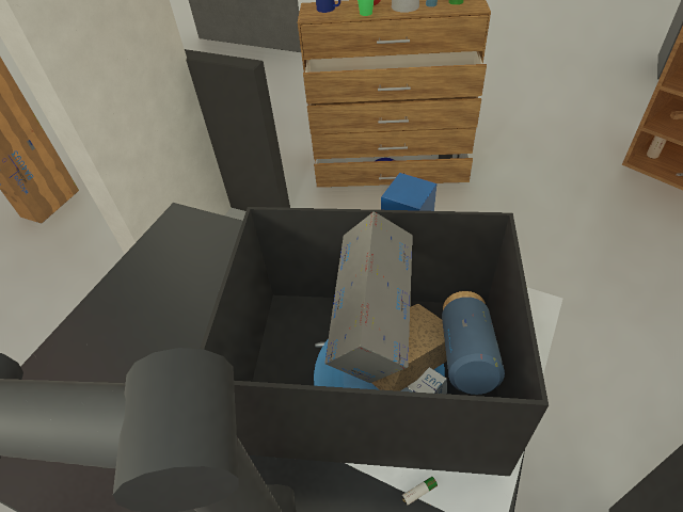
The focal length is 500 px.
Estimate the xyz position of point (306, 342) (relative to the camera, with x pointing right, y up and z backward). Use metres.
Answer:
(-0.060, -0.149, -0.855)

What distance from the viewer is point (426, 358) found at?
0.673 metres

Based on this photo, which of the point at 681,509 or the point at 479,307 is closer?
the point at 479,307

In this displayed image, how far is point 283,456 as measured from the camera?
0.722m

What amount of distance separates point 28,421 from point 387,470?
0.505m

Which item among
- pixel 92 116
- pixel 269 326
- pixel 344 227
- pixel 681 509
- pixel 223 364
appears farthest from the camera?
pixel 92 116

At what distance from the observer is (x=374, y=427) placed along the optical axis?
2.019 ft

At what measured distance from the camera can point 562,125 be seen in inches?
103.72

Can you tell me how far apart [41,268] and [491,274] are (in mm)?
2056

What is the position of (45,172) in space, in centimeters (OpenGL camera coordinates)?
(-137.5, 38.9, -231.1)

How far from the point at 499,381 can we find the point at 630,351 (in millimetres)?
1392

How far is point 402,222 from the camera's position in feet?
2.485

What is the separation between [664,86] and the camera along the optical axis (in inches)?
81.32

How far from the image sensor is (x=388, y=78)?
2.002 meters

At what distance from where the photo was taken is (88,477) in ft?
2.390

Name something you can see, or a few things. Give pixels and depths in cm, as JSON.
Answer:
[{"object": "box", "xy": [371, 301], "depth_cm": 59.9}, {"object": "battery", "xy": [419, 491], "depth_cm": 67.3}, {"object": "jar", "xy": [471, 345], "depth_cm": 60.4}]

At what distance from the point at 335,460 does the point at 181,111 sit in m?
1.541

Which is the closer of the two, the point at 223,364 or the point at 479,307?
the point at 223,364
